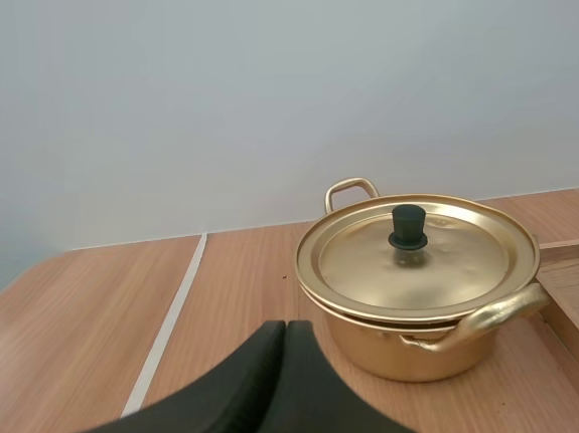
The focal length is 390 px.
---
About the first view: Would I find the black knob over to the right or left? right
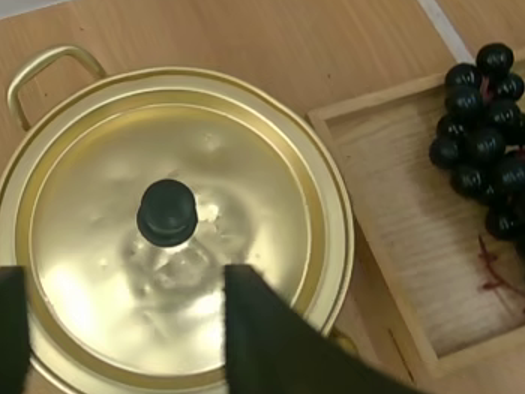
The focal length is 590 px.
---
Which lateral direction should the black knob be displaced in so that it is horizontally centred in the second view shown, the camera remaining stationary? right
